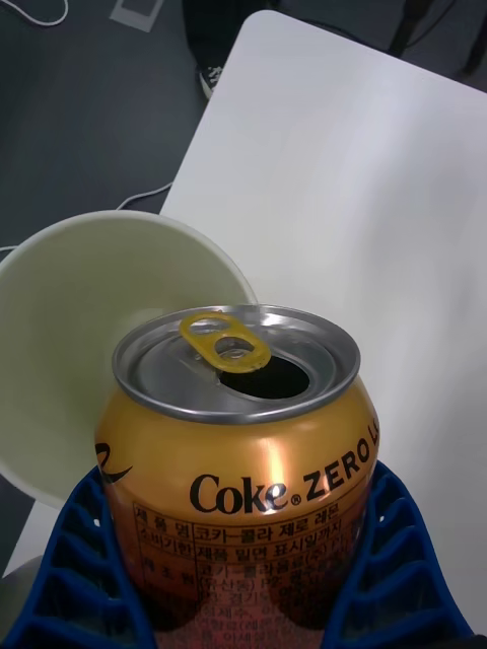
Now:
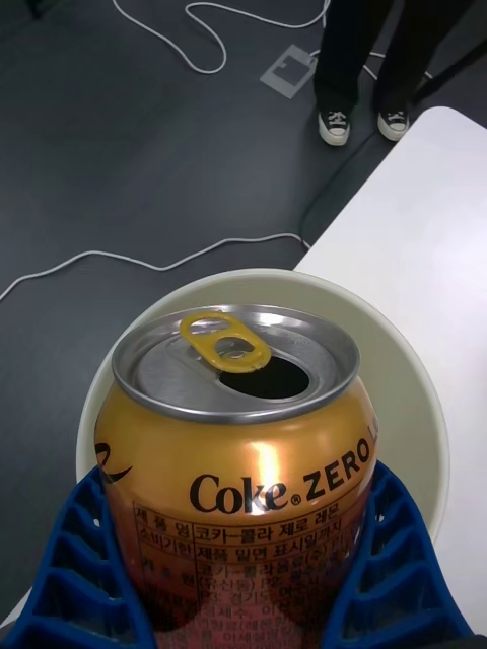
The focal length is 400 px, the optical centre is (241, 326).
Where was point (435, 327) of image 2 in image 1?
[301, 225]
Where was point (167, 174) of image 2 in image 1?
[48, 149]
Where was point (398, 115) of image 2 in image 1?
hidden
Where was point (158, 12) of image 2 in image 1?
out of view
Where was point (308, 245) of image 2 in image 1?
hidden
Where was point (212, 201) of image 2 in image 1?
[102, 164]
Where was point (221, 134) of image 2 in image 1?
[89, 90]
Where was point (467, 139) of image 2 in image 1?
[292, 38]
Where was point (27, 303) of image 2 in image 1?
out of view
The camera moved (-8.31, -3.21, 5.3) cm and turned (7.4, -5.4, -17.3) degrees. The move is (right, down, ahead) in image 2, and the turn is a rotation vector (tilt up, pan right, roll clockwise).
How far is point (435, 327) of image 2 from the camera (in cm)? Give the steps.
Match in image 1: (301, 225)
Lens distortion: small
Without the rotation = (301, 225) rotated by (-7.4, 5.4, 17.3) degrees = (358, 304)
Disparity in x = 358 − 435 = -77 px
Pixels from centre = 358 − 241 = 117 px
Depth = (focal length × move right − pixels from centre × move ahead) / disparity = (400 × (-8.31) − 117 × 5.3) / (-77) = (-3324 − 620.1) / (-77) = -3944.1 / (-77) = 51.2 cm
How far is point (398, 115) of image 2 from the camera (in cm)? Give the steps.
Match in image 1: hidden, so can't triangulate
Depth ≈ 149.6 cm
